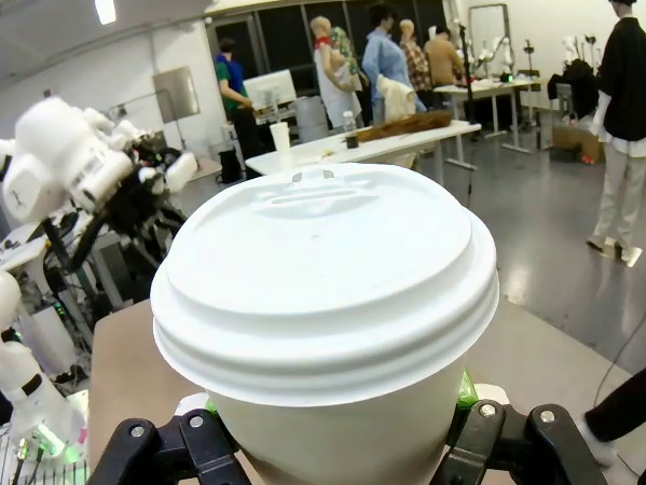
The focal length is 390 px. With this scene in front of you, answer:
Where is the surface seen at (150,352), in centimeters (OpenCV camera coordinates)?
(-34.4, 21.9, 71.2)

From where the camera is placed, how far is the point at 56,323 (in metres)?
1.93

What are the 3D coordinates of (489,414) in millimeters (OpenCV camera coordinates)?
(45, 46, 93)

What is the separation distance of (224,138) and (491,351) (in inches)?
220.34

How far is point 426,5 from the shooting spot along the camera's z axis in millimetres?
5767

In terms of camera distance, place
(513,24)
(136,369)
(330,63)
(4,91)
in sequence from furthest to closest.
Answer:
(513,24)
(4,91)
(330,63)
(136,369)

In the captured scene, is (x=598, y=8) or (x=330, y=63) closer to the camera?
(x=330, y=63)

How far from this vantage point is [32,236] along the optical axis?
204.5cm

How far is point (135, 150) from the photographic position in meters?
2.05

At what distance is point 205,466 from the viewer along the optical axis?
8.1cm

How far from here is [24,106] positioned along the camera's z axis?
4270 millimetres

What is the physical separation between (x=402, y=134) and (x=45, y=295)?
2.28 metres

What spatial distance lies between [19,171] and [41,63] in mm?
5770

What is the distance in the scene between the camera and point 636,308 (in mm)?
1619

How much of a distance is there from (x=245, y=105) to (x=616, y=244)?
3.76 metres

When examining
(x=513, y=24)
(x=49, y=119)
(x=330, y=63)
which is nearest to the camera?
(x=49, y=119)

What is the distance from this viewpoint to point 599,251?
2178mm

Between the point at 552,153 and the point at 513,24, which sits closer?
the point at 552,153

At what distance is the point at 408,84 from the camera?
290.9cm

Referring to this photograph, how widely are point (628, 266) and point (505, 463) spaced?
2.64 metres

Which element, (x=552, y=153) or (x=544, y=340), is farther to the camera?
(x=552, y=153)

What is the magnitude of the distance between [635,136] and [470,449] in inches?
96.18

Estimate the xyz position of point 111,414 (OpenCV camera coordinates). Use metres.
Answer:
(-0.367, 0.296, 0.568)
